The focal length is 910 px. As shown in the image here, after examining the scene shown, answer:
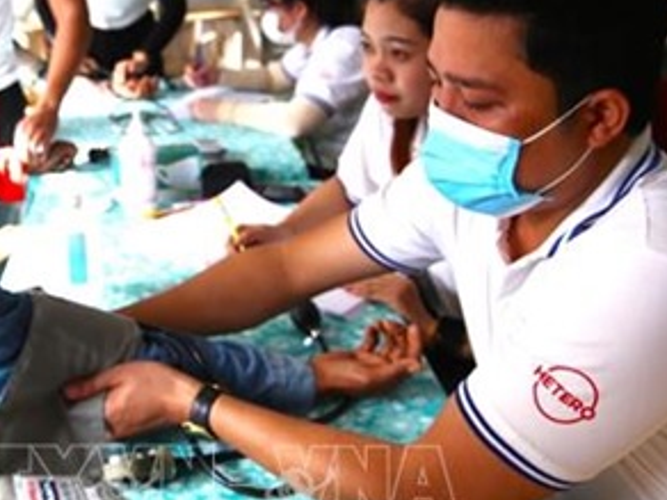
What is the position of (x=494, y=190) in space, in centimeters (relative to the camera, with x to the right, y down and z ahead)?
(19, -8, 116)

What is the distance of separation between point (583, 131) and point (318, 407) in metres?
0.50

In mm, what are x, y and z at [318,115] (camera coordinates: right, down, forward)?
(-47, -410, 2755)

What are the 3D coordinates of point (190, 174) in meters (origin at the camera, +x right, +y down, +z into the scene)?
(-0.35, -0.18, 2.19)

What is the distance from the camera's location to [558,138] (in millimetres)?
1090

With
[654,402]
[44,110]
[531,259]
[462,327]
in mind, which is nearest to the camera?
[654,402]

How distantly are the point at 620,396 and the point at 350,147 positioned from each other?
1.20 meters

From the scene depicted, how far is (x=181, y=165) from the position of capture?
7.25 feet

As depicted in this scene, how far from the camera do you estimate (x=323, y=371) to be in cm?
130

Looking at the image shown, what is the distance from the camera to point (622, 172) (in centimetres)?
108

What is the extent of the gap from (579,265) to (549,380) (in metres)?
0.12

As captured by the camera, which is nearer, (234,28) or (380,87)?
(380,87)

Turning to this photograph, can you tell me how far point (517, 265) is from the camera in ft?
3.91

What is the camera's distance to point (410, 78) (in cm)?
192

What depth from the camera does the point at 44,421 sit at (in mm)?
1141

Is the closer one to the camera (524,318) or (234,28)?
(524,318)

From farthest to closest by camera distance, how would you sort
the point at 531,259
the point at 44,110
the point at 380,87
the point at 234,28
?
the point at 234,28, the point at 44,110, the point at 380,87, the point at 531,259

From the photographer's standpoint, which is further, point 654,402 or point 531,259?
point 531,259

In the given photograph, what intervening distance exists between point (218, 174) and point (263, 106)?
2.16ft

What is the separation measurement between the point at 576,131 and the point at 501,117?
0.08m

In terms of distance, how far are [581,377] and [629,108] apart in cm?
31

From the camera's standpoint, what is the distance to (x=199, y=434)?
1168 mm

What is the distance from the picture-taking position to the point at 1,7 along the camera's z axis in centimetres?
258
